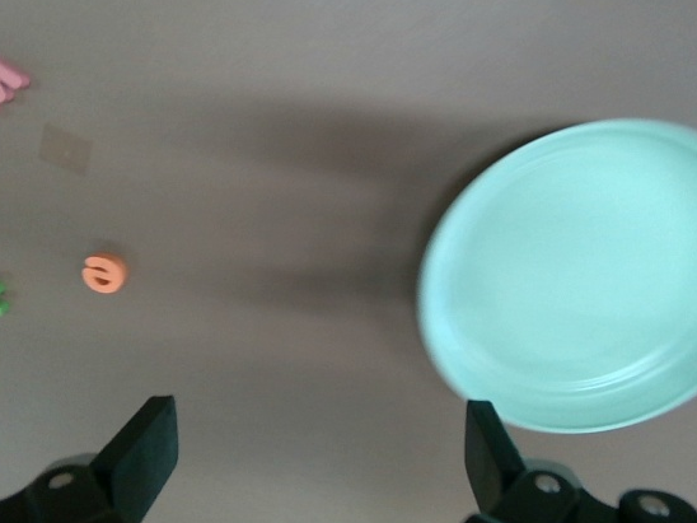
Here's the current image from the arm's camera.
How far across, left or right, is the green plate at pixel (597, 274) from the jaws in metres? right by 0.158
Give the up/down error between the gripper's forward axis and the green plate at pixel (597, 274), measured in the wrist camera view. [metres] up by 0.017
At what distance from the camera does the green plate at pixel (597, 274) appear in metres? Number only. 0.299
